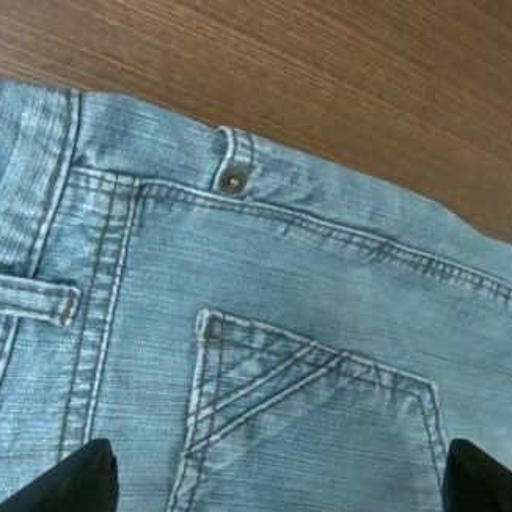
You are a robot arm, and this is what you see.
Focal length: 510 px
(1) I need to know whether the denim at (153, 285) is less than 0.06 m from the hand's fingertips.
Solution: No
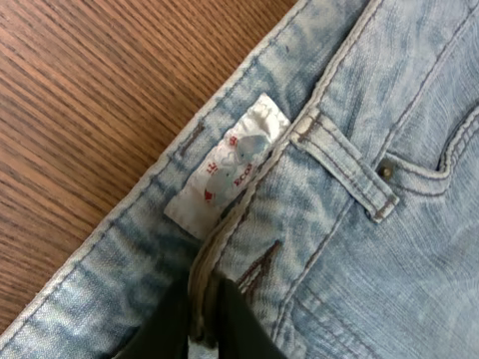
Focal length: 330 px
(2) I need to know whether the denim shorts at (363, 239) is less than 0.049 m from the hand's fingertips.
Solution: No
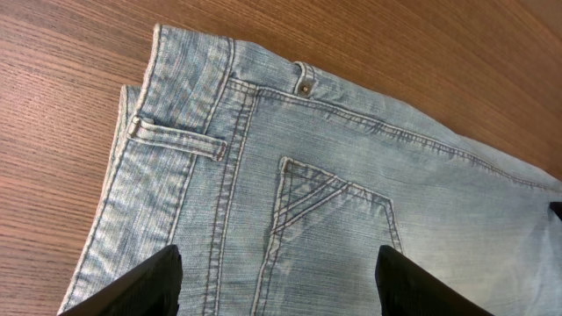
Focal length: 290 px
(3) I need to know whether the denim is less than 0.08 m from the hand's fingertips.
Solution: No
